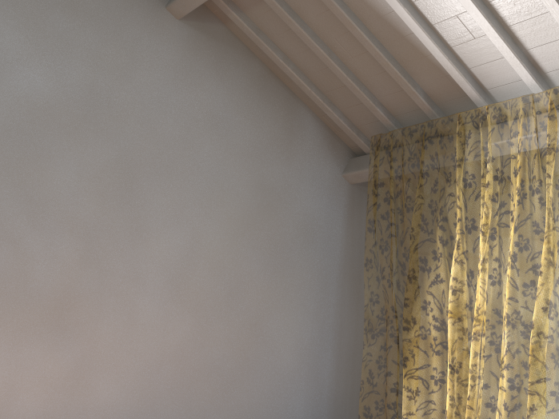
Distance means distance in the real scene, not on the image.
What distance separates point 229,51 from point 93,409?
2.81 meters

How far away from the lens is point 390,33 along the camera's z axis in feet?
15.6

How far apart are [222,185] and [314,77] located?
1118 mm

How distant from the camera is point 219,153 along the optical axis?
211 inches

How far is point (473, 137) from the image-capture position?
14.4 m

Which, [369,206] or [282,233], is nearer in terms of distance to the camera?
[282,233]

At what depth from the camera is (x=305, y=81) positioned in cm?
556

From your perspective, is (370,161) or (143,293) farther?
(370,161)

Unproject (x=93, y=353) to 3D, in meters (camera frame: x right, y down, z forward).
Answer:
(-1.23, 0.94, 4.64)

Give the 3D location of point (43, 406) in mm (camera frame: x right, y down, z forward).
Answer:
(-1481, 1237, 4417)

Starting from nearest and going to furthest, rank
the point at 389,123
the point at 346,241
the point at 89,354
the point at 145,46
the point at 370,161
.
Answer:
1. the point at 89,354
2. the point at 145,46
3. the point at 389,123
4. the point at 346,241
5. the point at 370,161

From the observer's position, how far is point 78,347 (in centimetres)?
459

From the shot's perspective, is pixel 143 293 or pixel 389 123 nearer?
pixel 143 293

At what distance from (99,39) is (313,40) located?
1498mm

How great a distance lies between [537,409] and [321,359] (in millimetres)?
15842

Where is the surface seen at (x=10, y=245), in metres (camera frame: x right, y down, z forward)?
(-1.68, 0.22, 4.40)

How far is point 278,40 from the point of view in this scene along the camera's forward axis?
17.6ft

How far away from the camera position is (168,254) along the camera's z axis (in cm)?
503

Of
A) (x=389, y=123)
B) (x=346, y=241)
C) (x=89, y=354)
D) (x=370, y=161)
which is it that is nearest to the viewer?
(x=89, y=354)

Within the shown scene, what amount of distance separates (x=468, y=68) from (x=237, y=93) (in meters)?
1.77

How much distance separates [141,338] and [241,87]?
81.5 inches

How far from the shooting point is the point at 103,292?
4722mm

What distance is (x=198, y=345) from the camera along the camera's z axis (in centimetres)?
510
